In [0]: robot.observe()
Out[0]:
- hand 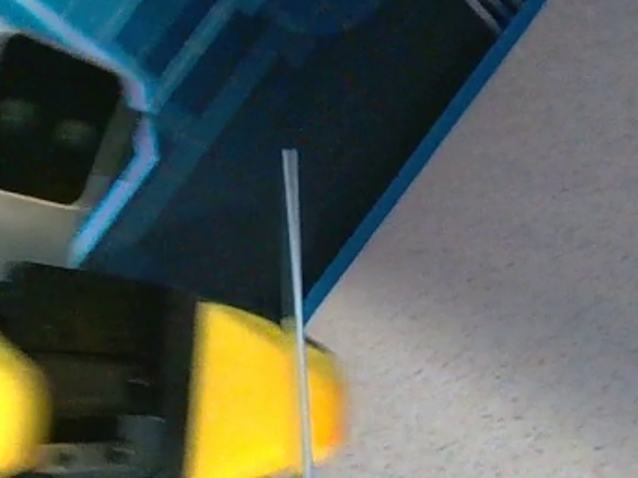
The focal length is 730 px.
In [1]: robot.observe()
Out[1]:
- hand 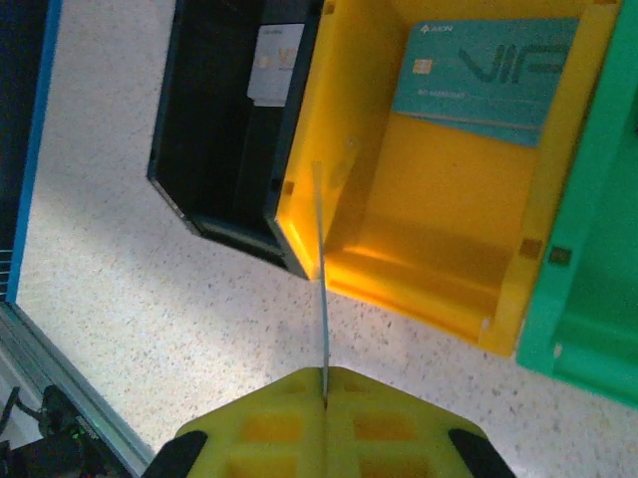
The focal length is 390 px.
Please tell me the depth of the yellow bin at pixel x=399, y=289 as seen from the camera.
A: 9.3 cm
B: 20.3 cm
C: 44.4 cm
B
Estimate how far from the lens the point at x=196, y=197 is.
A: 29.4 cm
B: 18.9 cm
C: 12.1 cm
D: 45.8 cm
A
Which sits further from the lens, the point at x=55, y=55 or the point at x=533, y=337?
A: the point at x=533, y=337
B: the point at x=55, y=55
B
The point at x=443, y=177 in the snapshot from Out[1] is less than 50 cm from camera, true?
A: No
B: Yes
B
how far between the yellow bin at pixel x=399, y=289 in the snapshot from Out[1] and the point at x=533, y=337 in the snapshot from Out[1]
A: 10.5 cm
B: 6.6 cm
B
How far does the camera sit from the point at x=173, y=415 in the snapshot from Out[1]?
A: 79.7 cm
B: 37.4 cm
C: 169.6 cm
B
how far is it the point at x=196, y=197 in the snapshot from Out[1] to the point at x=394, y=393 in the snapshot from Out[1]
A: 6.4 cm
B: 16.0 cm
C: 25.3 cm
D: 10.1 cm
C
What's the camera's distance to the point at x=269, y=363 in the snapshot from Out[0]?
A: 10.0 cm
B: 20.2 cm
B
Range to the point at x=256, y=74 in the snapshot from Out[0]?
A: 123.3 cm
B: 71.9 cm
B
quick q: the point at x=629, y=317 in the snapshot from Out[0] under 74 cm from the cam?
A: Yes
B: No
A
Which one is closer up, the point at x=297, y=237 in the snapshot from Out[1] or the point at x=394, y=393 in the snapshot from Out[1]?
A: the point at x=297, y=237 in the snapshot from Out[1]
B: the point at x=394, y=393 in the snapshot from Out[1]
B
